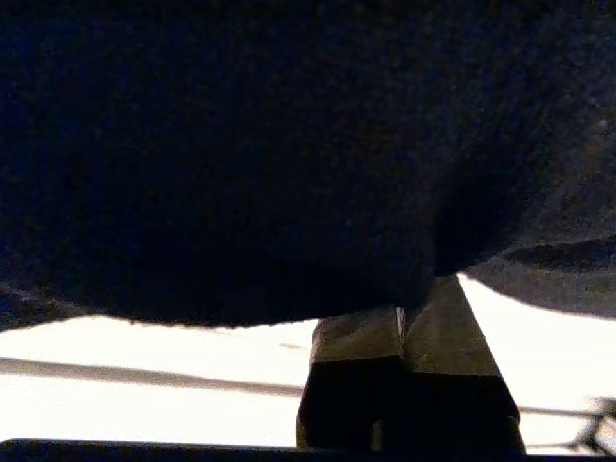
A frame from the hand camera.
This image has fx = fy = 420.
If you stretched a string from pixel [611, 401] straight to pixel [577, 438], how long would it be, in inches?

2.5 in

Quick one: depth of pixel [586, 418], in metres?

0.474 m

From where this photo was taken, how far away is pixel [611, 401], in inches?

19.0 in

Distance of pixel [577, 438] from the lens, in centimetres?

48.2 cm

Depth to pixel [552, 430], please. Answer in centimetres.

45.4 cm

